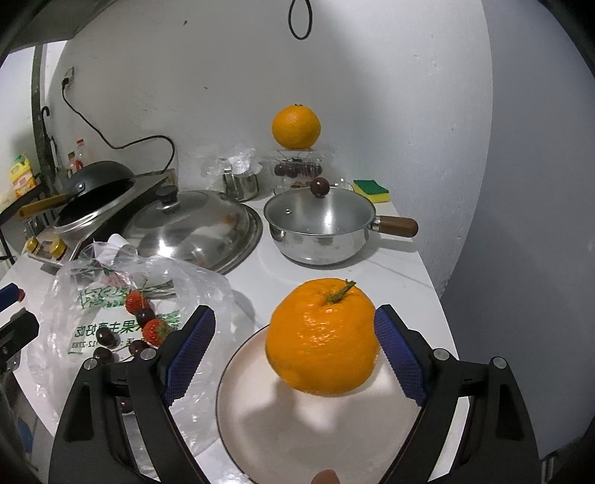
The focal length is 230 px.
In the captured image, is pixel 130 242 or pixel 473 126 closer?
pixel 130 242

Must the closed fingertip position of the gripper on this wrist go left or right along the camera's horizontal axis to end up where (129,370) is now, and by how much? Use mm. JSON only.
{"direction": "left", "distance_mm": 59}

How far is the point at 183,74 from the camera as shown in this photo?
0.451 m

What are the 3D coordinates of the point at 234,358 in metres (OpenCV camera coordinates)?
(-0.052, 0.099, 0.176)

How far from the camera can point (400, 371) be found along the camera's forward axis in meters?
0.075

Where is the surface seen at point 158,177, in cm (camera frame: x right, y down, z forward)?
(-37.3, -18.1, 52.9)

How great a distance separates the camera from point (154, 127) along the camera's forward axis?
54.6 cm

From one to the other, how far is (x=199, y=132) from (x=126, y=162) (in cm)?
33.0

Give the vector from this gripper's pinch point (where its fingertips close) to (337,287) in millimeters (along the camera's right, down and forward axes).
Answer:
(30, -4, 33)

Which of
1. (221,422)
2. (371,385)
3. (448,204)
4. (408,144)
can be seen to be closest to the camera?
(221,422)

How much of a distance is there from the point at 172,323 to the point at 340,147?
0.521m

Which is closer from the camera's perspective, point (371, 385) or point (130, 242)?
point (371, 385)

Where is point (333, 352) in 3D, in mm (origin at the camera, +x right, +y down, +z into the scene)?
(24, 67, 129)

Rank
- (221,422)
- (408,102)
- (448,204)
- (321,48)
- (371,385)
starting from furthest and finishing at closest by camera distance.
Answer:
(448,204), (408,102), (321,48), (371,385), (221,422)

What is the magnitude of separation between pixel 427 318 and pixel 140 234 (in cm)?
43.9

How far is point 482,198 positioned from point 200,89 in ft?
2.343

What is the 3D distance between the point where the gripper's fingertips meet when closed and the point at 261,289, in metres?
0.174

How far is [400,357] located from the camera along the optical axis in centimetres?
7.7

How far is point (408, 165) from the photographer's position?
52.5cm

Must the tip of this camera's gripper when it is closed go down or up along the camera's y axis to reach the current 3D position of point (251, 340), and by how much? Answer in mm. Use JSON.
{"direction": "down", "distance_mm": 52}

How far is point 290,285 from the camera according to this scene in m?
0.299

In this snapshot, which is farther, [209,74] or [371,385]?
[209,74]

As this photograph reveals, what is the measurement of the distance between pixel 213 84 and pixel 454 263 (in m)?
0.938

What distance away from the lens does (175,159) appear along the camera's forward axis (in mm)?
600

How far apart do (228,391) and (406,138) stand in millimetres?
614

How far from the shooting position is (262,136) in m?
0.543

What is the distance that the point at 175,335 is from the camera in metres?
0.082
